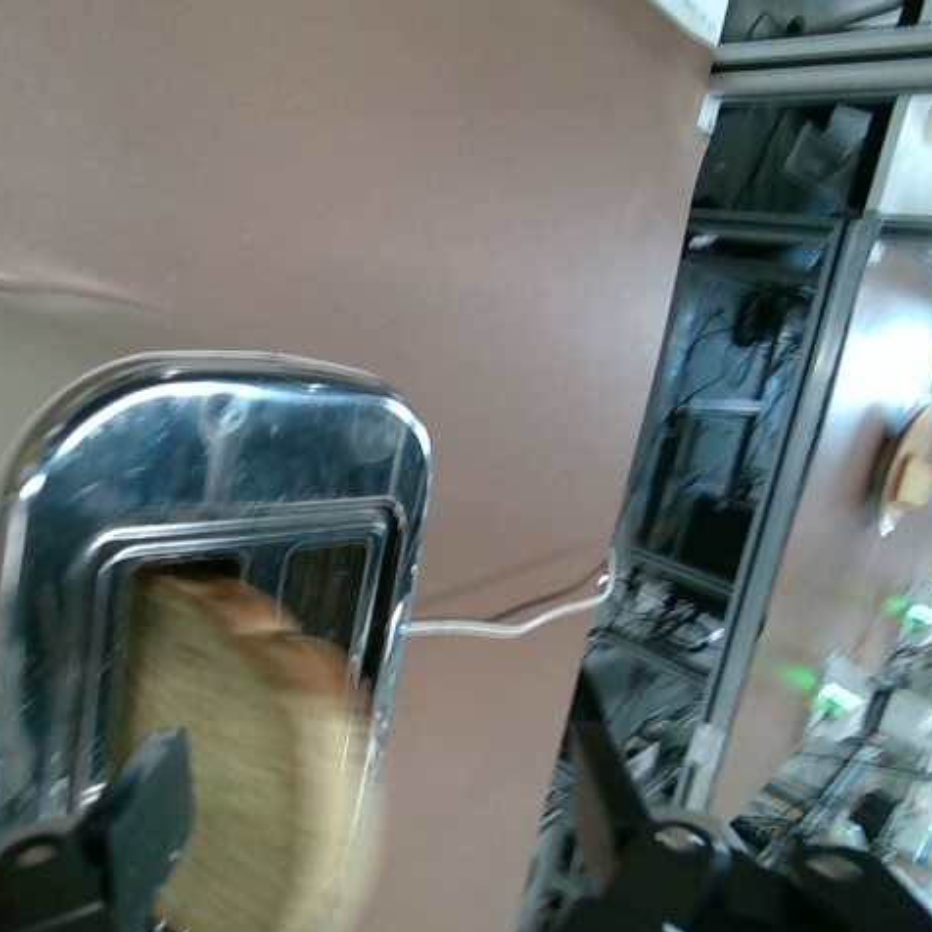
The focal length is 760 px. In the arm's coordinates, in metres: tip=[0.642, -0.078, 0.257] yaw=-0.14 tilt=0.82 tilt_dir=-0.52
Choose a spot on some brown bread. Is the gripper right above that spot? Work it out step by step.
Brown bread: pixel (251, 764)
Where the gripper would land: (234, 639)
Gap right in the image ~ -0.007 m (measured parallel to the ground, though from here the point appears right of the landing spot)
Gap up in the image ~ -0.028 m
Image right, in the arm's axes = (cos(yaw), sin(yaw)) = (cos(-0.14), sin(-0.14)) = (0.990, -0.140)
Image up, in the arm's axes = (-sin(yaw), cos(yaw)) = (0.140, 0.990)
Move = gap right * image right + gap up * image up = -0.007 * (0.990, -0.140) + (-0.028) * (0.140, 0.990) = (-0.011, -0.027) m
New position = tip + move = (0.642, -0.078) + (-0.011, -0.027) = (0.631, -0.105) m
Distance to move = sqrt((-0.011)**2 + (-0.027)**2) = 0.029 m
Lined up (within 0.02 m)? 0.029 >= 0.02, so no
